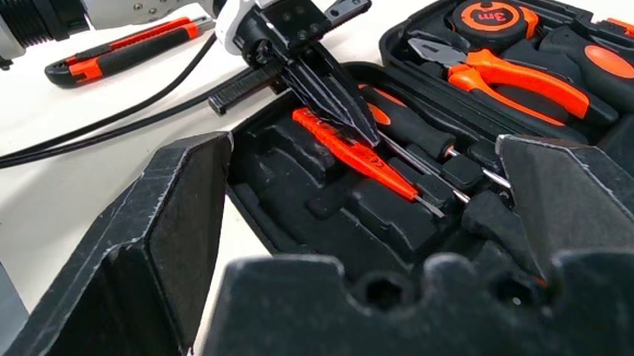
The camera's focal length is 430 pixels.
Can you tell me which is farther away, the orange-and-black utility knife or the slim orange tester screwdriver? The orange-and-black utility knife.
